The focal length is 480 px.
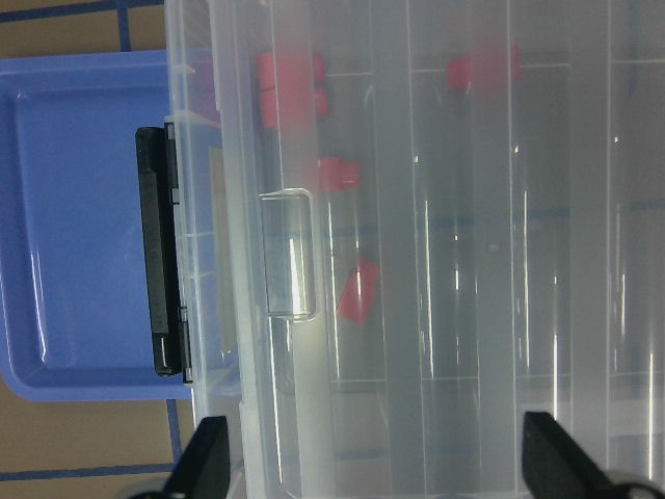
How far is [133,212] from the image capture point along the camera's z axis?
475mm

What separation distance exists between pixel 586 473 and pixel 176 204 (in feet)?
0.890

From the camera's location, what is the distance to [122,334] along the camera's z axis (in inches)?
19.27

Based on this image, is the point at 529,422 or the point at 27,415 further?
the point at 27,415

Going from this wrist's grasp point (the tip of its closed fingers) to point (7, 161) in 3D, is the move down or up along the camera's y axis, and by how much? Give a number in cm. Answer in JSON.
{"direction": "up", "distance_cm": 14.4}

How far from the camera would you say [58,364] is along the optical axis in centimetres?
49.6

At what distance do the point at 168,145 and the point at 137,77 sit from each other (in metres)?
0.188

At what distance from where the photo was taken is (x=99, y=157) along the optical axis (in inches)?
18.55

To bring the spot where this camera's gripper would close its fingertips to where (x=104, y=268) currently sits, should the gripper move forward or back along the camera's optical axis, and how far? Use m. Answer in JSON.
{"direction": "forward", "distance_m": 0.323}

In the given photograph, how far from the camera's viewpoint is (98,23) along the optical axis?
1.501 feet

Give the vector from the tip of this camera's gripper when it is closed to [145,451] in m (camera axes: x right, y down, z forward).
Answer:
(-0.212, 0.153, 0.347)

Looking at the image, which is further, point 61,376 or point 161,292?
point 61,376

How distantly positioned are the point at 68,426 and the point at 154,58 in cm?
38.5

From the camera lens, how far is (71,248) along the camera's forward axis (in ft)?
1.581

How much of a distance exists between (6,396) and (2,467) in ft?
0.267

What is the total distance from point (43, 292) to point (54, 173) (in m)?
0.121

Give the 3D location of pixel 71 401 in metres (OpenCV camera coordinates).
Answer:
(-0.275, 0.157, 0.502)

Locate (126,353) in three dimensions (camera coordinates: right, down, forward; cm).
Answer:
(-21.3, 10.5, 49.2)

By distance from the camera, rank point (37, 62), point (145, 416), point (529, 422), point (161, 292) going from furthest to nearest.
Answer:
point (145, 416), point (37, 62), point (161, 292), point (529, 422)

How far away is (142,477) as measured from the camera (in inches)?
20.15

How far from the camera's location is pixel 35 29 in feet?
1.510

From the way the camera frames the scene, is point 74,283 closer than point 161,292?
No

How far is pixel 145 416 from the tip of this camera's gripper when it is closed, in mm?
417

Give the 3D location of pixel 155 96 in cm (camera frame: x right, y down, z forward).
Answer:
(-17.3, -14.9, 46.3)

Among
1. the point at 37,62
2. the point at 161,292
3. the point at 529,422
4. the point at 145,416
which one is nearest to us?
the point at 529,422

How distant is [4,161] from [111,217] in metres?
0.111

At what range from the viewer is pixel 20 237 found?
1.559 ft
